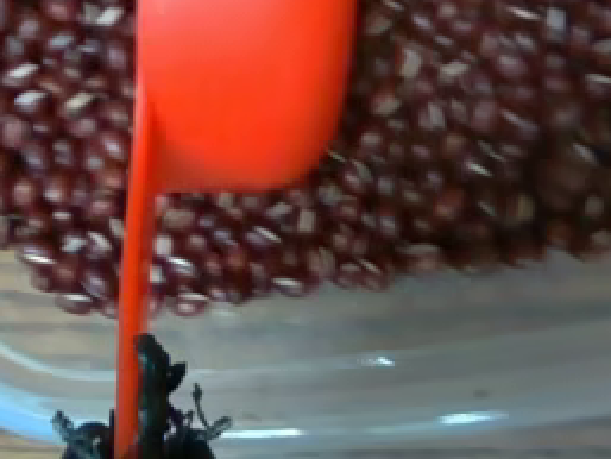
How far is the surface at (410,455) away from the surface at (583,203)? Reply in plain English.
Straight line: 80 millimetres.
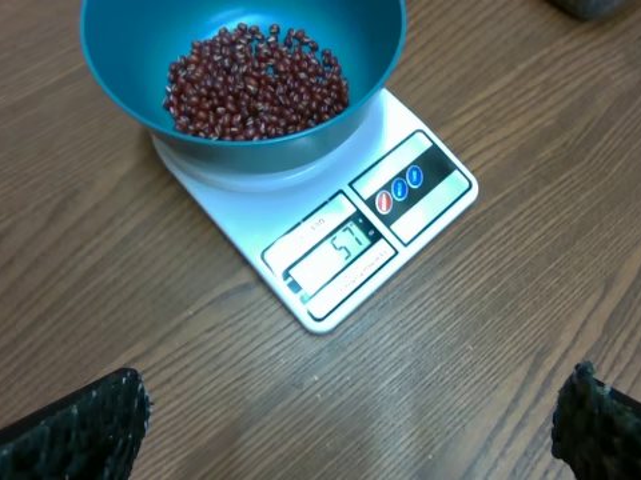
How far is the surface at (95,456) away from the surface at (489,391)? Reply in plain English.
Straight line: 231 millimetres.
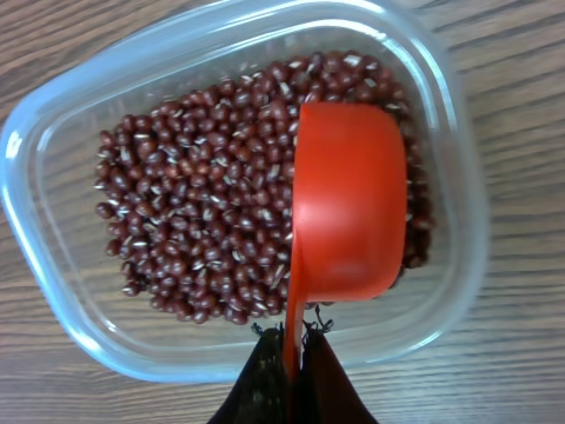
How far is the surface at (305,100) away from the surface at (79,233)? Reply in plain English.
Straight line: 167 millimetres.
